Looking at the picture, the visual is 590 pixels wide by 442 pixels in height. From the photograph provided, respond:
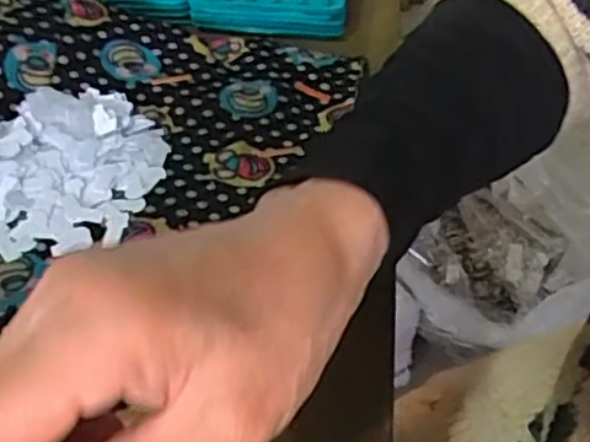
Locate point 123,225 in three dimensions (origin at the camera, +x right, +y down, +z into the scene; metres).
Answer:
(-0.077, 0.001, 0.354)

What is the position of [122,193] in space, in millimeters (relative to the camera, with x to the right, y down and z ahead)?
(-81, -14, 367)

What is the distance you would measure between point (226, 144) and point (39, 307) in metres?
0.202

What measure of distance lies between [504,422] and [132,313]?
0.810ft

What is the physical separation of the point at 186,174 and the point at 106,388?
0.661 ft

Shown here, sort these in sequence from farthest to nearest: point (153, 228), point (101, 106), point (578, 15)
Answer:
1. point (101, 106)
2. point (153, 228)
3. point (578, 15)

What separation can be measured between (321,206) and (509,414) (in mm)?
201

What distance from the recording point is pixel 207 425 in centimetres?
20.2

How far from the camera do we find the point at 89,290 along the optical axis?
0.189 meters

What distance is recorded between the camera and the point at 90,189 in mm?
367

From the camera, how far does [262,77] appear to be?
425 mm

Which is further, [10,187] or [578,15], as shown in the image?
[10,187]

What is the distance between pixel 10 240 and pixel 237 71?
15.6cm

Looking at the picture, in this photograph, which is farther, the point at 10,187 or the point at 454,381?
the point at 454,381

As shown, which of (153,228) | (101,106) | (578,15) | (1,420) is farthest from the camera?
(101,106)

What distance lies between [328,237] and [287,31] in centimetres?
27.4

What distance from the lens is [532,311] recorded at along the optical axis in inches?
38.74

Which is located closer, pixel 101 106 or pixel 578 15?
pixel 578 15

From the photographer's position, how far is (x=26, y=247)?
34.5cm

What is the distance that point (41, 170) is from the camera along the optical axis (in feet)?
1.212

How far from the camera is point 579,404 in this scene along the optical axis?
12.21 inches

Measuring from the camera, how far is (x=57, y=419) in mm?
189

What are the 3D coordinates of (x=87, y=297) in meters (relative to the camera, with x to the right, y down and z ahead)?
(-0.049, 0.018, 0.188)
